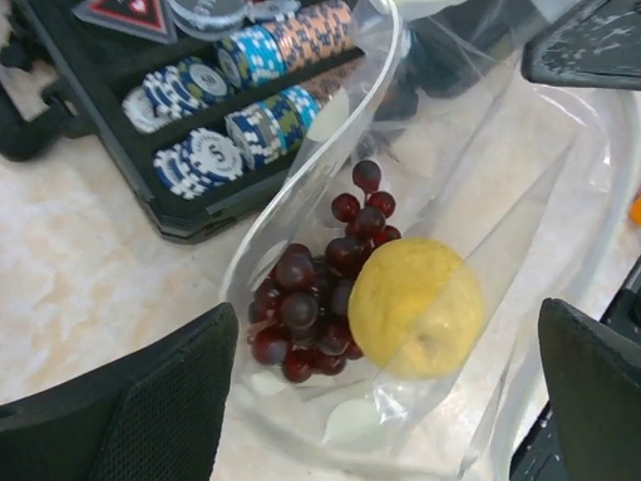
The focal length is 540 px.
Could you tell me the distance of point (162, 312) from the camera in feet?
1.22

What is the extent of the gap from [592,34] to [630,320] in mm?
361

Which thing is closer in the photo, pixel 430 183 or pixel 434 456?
pixel 434 456

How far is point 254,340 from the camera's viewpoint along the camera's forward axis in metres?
0.33

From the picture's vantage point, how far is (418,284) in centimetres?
27.2

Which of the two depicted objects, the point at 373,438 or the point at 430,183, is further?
the point at 430,183

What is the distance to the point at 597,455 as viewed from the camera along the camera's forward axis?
0.326 ft

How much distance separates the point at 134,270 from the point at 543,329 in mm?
301

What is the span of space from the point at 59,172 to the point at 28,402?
334 millimetres

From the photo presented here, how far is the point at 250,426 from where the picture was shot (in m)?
0.36

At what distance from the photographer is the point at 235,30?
1.263 feet

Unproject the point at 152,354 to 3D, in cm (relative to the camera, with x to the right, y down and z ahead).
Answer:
(-3.2, 2.2, 10.9)

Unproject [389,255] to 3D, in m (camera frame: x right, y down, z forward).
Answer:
(0.037, 0.008, 0.288)

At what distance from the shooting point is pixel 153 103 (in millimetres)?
363

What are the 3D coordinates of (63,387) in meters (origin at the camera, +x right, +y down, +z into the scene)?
(-0.041, 0.024, 0.093)

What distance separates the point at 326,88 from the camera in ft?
1.21

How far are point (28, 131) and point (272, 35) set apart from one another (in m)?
0.17

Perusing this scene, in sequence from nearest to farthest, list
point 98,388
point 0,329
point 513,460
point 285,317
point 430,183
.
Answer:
point 98,388 → point 285,317 → point 0,329 → point 513,460 → point 430,183

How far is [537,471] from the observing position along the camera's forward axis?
0.38 m

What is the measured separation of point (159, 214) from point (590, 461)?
0.29 m

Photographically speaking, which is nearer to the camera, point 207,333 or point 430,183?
point 207,333

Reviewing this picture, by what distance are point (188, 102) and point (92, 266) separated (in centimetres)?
12.4

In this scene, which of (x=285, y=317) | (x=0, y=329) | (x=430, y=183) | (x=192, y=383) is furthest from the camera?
(x=430, y=183)
